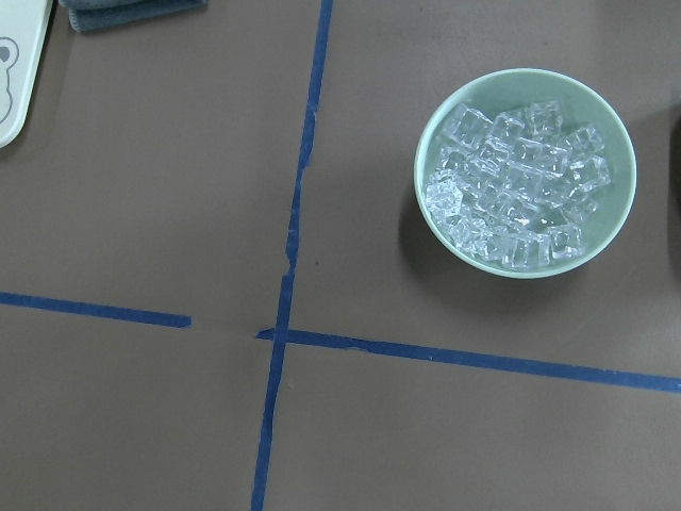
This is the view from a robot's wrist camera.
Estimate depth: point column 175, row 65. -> roughly 411 mm
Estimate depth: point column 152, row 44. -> roughly 415 mm
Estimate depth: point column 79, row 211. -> roughly 406 mm
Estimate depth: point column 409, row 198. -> roughly 377 mm
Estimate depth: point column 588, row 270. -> roughly 356 mm
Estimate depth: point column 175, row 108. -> roughly 407 mm
